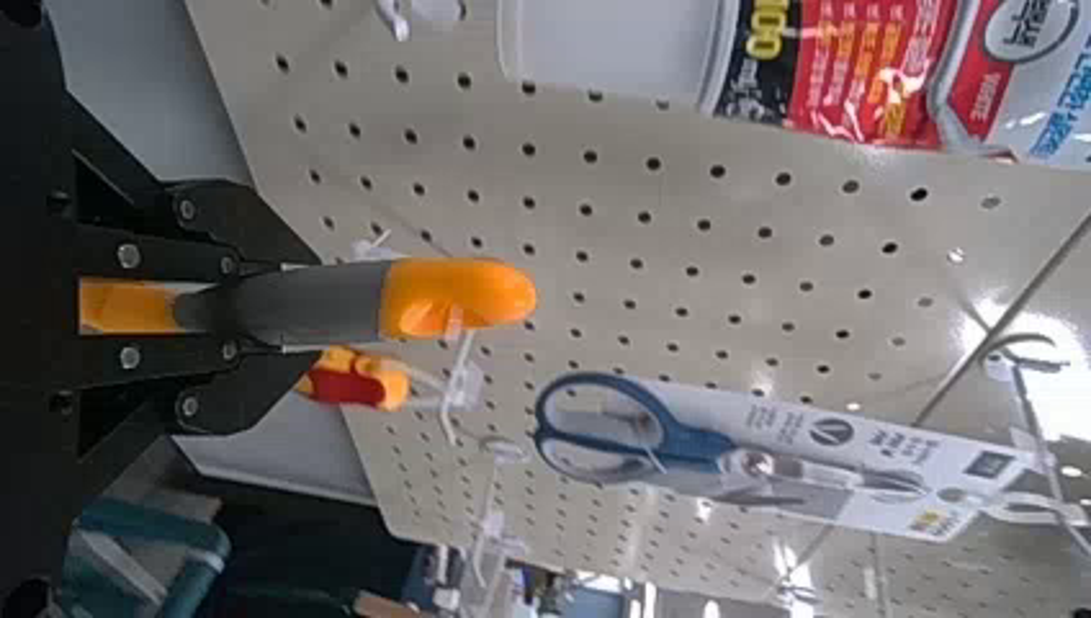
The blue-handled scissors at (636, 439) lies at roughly 25cm from the camera.
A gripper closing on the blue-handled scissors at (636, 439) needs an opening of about 7cm.
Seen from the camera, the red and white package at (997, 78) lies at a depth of 12cm.
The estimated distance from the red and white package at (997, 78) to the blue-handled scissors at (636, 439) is 18cm.
